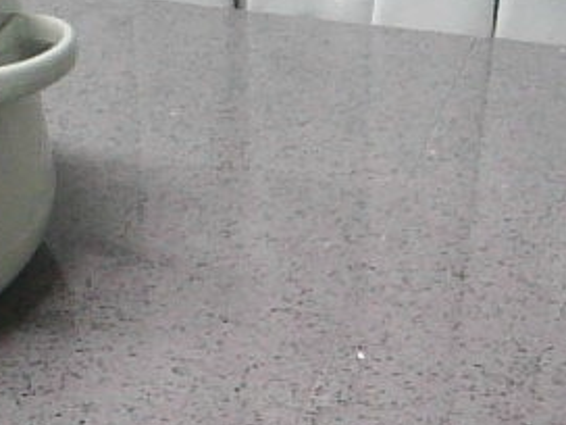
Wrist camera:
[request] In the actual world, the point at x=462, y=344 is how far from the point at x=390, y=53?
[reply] 340mm.
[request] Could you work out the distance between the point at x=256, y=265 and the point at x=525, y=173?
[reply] 175mm.
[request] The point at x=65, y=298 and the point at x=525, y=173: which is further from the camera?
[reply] The point at x=525, y=173.
